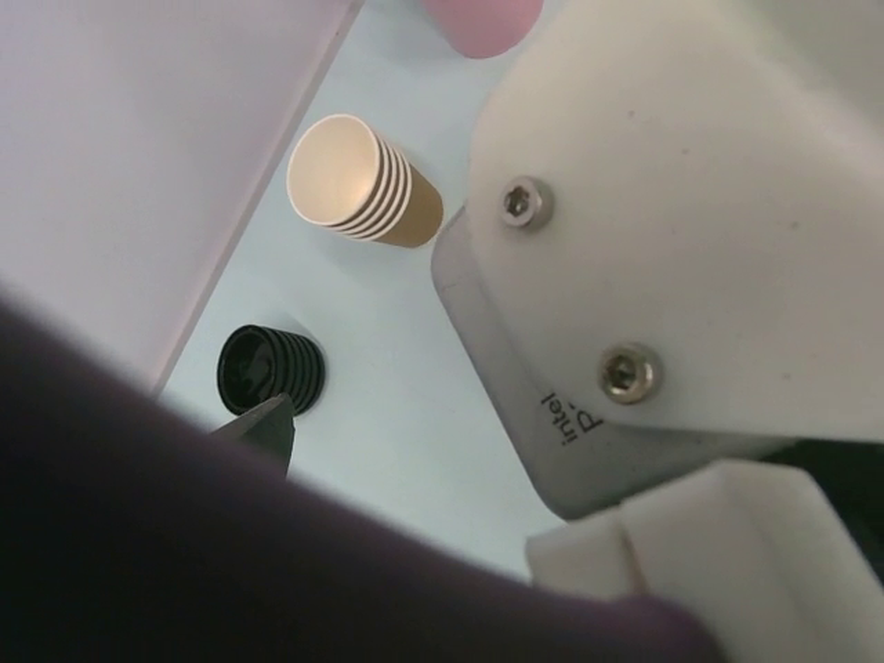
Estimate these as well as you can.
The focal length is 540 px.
**Starting at the paper cup near 336,165 in the picture, which horizontal direction leads away from the pink cup near 484,28, right or left?**
left

**From the camera's view, which side of the pink cup near 484,28 should I push, right or left, to slide it toward the paper cup near 336,165?**
right

